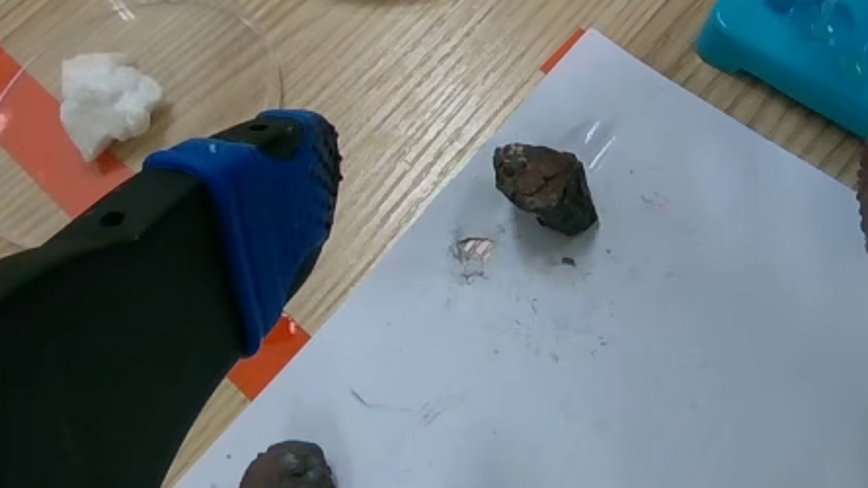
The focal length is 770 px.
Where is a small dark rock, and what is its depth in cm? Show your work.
Pixel: (545, 186)
Opposite edges: (496, 176), (592, 200)
Span in pixels = sqrt((592 - 496)^2 + (200 - 176)^2) = 99 px
Actual span ≈ 2.5 cm
Depth = focal length * actual span / span in pixels = 770 * 2.5 / 99 = 19.4 cm
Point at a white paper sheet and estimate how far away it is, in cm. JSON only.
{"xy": [740, 426], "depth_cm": 17.2}
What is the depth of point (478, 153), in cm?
21.2
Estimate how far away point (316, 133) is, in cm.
10.7
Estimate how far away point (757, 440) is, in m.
0.17
